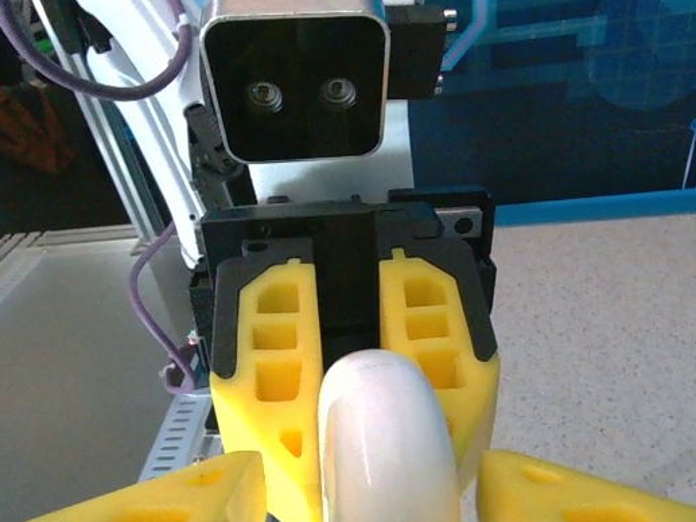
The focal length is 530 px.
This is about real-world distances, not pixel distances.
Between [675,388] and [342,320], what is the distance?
16.87 inches

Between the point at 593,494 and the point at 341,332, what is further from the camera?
the point at 341,332

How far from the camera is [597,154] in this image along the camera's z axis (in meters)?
0.742

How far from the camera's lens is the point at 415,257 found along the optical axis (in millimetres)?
143

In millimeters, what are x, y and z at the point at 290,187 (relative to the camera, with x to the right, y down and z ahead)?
(-19, -24, 173)

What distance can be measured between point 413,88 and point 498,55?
0.606m

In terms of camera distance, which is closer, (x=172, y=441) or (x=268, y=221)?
(x=268, y=221)

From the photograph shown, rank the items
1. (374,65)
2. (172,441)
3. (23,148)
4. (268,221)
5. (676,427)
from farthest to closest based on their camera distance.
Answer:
(23,148), (172,441), (676,427), (268,221), (374,65)

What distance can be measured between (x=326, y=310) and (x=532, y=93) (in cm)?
63.8

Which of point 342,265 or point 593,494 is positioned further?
point 342,265

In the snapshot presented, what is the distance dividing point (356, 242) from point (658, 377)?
1.448 ft

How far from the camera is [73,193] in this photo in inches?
86.20

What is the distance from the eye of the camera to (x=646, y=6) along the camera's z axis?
634mm

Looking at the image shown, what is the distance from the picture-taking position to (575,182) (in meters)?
0.770

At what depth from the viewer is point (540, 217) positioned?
0.754m

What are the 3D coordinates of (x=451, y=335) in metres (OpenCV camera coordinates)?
(0.025, 0.018, 0.125)

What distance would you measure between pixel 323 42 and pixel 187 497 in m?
0.096

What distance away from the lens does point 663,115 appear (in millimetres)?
704

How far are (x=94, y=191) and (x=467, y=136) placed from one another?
1907 millimetres

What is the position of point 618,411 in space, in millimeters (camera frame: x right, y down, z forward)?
(241, 133, 454)

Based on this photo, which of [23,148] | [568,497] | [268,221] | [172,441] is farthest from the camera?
[23,148]

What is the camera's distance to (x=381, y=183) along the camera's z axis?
173mm

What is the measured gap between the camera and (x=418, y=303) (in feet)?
0.455
